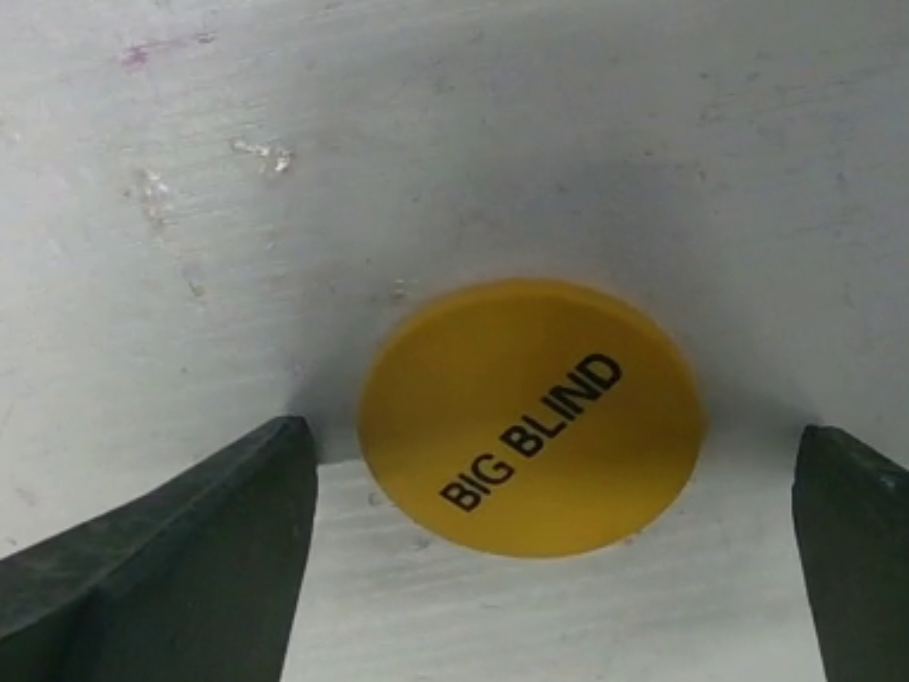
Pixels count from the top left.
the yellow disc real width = 1.9 inches
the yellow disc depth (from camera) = 5.7 inches
